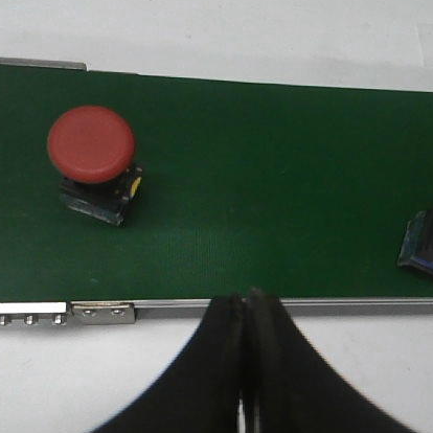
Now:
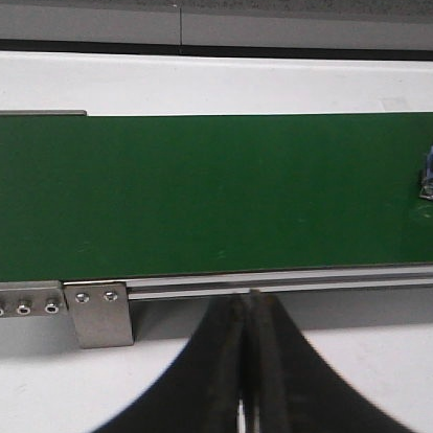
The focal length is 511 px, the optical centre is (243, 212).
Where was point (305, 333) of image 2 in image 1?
[298, 319]
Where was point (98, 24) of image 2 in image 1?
out of view
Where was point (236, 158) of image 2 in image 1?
[253, 146]
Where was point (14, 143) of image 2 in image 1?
[3, 106]
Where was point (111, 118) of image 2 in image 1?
[113, 74]
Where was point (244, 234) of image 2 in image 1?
[254, 252]
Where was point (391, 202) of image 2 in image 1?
[408, 218]
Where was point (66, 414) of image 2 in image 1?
[72, 392]
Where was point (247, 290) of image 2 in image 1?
hidden
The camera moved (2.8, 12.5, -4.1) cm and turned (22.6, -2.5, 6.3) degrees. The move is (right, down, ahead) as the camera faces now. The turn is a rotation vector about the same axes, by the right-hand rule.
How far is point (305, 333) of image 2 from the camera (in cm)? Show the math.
Match in image 1: (298, 319)
Lens distortion: small
Without the rotation = (298, 319) rotated by (-22.6, 2.5, -6.3) degrees = (359, 553)
Disparity in y = 553 − 333 = 220 px
Pixels from centre = 553 − 212 = 341 px
Depth = (focal length × move down − pixels from centre × move ahead) ÷ disparity = (511 × 12.5 − 341 × (-4.1)) ÷ 220 = (6387.5 − (-1398.1)) ÷ 220 = 7785.6 ÷ 220 = 35.4 cm
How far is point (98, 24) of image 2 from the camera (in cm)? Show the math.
Match in image 1: out of view, so can't triangulate
Estimated depth ≈ 55.4 cm
